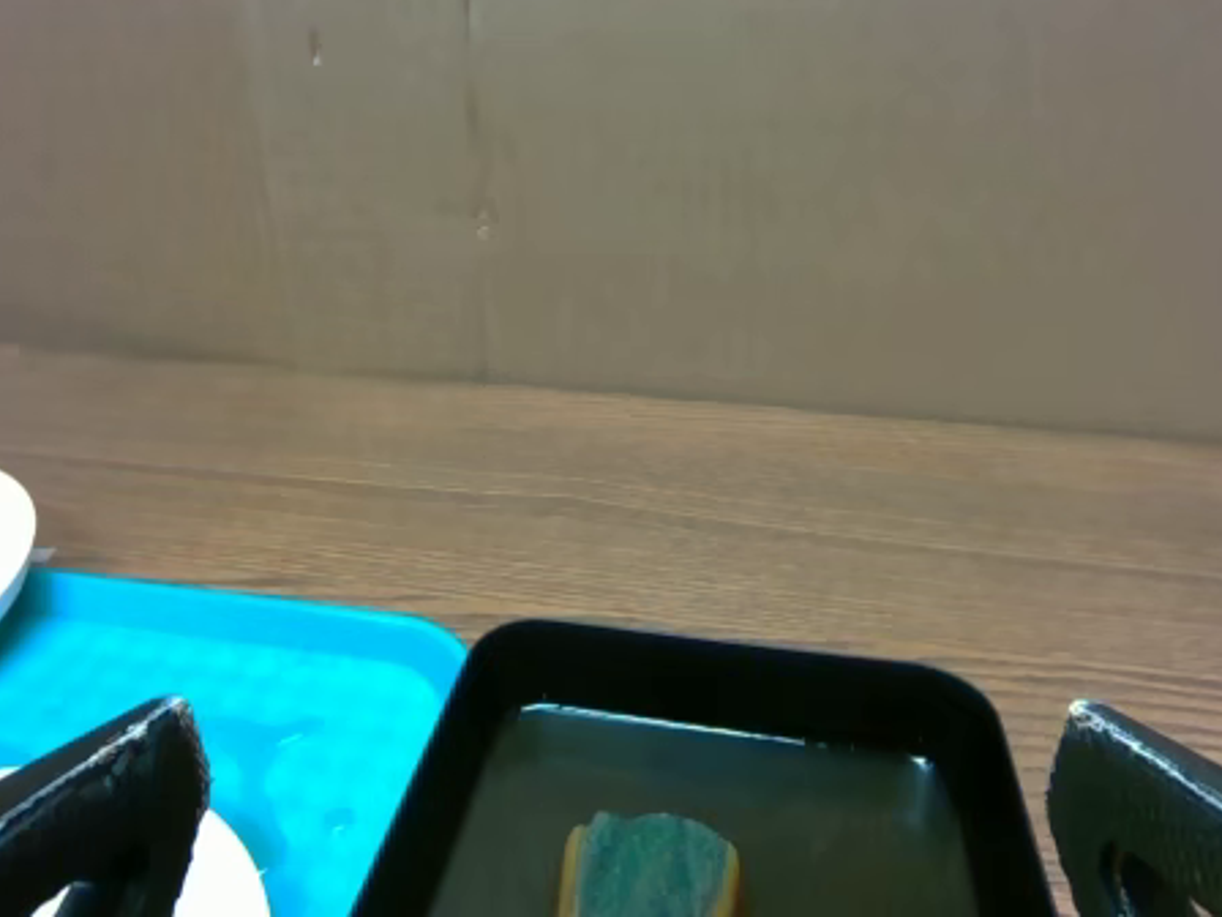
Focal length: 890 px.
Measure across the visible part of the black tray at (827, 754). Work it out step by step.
True size ≈ 19.0 cm
Edge pixels: (418, 769), (1013, 769)
Size in the image = 1013 - 418 = 595 px
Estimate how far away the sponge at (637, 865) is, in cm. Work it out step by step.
True size ≈ 5.1 cm
Edge pixels: (563, 865), (737, 865)
Size in the image = 737 - 563 = 174 px
Depth = focal length * true size / size in the image = 890 * 5.1 / 174 = 26.1 cm
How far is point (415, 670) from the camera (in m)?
0.367
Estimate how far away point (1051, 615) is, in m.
0.422
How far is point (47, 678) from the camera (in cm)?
35.5
